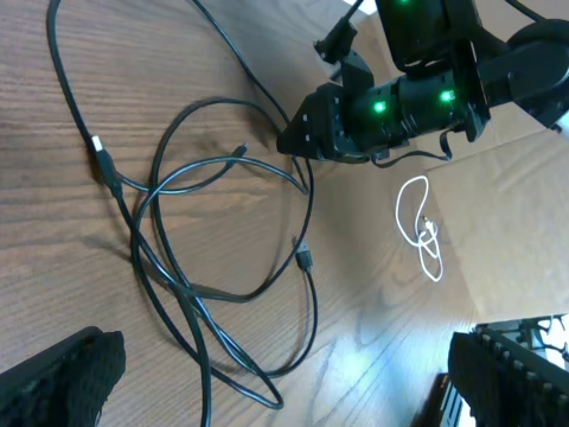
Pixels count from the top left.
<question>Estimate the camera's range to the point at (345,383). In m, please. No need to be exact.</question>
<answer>approx. 0.44m</answer>
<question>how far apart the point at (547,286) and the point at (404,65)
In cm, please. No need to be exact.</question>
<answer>approx. 80cm</answer>
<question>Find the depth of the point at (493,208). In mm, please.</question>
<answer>approx. 884mm</answer>
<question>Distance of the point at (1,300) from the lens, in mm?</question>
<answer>approx. 212mm</answer>
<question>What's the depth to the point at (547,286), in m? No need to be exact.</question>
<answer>approx. 0.86m</answer>
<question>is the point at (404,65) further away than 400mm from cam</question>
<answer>no</answer>
